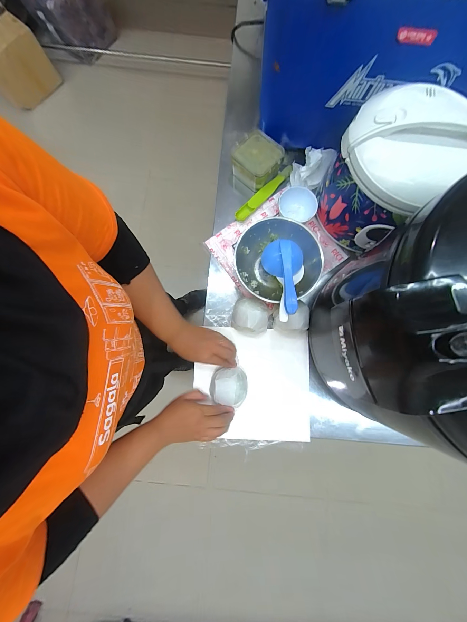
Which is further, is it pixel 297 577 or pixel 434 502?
pixel 434 502

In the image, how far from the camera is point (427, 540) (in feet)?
4.401

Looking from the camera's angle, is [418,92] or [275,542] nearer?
[418,92]

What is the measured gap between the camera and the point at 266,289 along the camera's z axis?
0.588 meters

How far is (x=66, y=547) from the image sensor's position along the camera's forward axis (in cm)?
36.0

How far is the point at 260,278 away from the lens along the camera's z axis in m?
0.606

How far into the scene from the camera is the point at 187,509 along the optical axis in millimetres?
1488

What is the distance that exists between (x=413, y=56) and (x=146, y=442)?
855 millimetres

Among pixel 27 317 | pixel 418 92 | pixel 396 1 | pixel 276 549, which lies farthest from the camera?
pixel 276 549

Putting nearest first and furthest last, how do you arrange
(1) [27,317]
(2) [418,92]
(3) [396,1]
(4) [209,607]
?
(1) [27,317] < (3) [396,1] < (2) [418,92] < (4) [209,607]

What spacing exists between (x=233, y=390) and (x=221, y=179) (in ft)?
1.853

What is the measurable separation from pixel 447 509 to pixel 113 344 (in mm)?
2077

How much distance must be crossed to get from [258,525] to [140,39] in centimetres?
347.6

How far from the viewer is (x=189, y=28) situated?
1.924 m

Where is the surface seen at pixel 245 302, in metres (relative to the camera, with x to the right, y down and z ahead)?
(0.027, -0.019, 0.546)

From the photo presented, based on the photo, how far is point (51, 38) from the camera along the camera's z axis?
166.7 cm

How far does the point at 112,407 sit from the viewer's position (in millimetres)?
299

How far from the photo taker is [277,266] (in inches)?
21.84

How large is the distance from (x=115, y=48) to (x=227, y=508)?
3099 millimetres

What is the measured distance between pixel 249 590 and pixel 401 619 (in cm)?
74.4

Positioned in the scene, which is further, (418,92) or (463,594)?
(463,594)

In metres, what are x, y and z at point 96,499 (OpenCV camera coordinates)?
(-0.219, 0.303, 0.388)

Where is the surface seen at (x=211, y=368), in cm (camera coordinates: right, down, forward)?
(-5.1, 13.3, 55.6)
